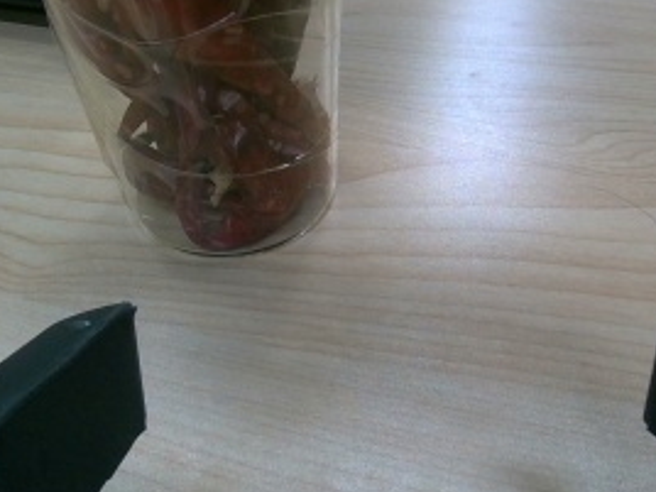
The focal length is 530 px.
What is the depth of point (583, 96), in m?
0.205
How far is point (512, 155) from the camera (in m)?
0.182
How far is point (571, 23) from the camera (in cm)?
24.3
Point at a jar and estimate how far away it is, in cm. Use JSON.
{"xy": [204, 69], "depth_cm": 11.0}
